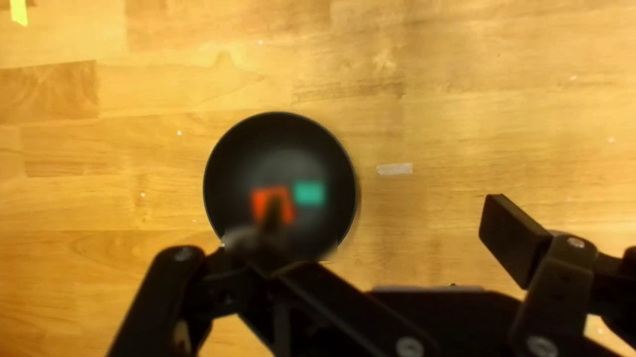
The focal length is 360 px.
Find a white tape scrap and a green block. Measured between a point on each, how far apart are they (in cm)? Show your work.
White tape scrap: at (394, 169), depth ≈ 42.3 cm
Green block: at (308, 189), depth ≈ 44.2 cm
Offset across the image ≈ 10.3 cm
Depth offset = 44.2 - 42.3 = 1.9 cm
Total distance = sqrt(offset across the image^2 + depth offset^2) = sqrt(10.3^2 + 1.9^2) = 10.5 cm
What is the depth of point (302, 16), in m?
0.428
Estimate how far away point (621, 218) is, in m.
0.385
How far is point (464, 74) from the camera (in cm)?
40.0
